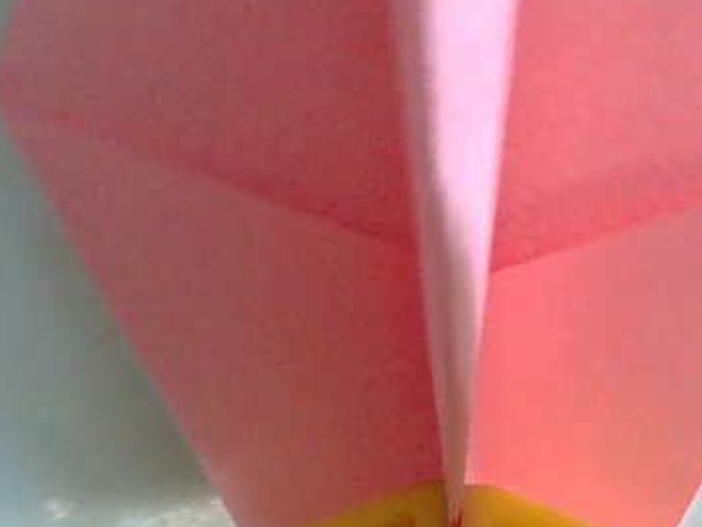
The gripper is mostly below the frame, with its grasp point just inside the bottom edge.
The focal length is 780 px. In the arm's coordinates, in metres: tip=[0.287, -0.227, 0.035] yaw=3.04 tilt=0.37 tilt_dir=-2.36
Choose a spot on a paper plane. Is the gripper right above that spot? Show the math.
Paper plane: pixel (641, 56)
Where the gripper would land: (423, 450)
Offset right in the image ≈ 0.032 m
Offset up in the image ≈ 0.057 m
Image right, in the arm's axes = (cos(yaw), sin(yaw)) = (cos(3.04), sin(3.04)) = (-0.995, 0.101)
Image up, in the arm's axes = (-sin(yaw), cos(yaw)) = (-0.101, -0.995)
Move = offset right × image right + offset up × image up = 0.032 × (-0.995, 0.101) + 0.057 × (-0.101, -0.995) = (-0.038, -0.053) m
Target = tip + move = (0.287, -0.227) + (-0.038, -0.053) = (0.249, -0.280) m
Distance to move = √((-0.038)² + (-0.053)²) = 0.065 m
Lined up (within 0.02 m)? 0.065 ≥ 0.02, so no
